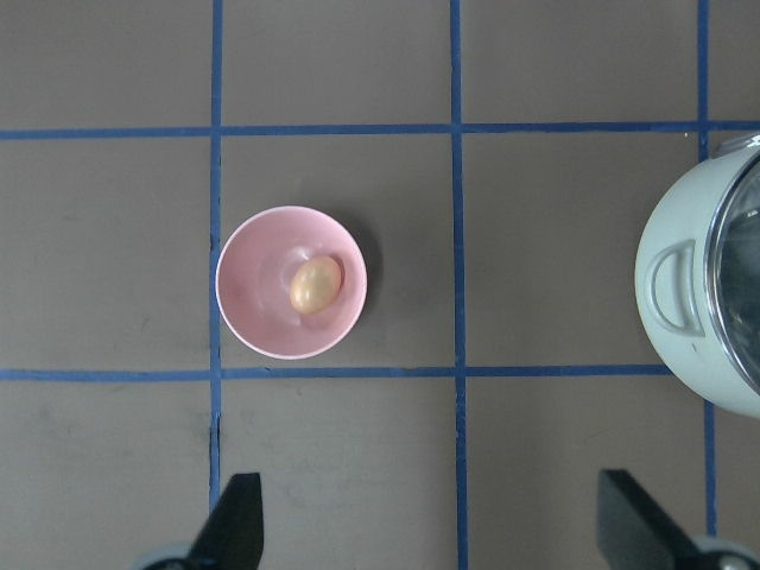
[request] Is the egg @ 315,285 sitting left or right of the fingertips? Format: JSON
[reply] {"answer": "left"}
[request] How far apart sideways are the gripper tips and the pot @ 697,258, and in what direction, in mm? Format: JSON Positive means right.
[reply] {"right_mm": 217}
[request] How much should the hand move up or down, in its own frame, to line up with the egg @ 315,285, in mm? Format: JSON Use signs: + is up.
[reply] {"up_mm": 25}
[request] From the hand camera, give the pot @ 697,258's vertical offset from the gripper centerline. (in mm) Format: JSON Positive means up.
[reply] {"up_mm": 53}
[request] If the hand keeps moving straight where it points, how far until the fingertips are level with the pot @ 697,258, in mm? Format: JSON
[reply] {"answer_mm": 246}
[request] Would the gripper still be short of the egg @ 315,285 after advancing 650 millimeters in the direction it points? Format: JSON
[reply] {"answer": false}
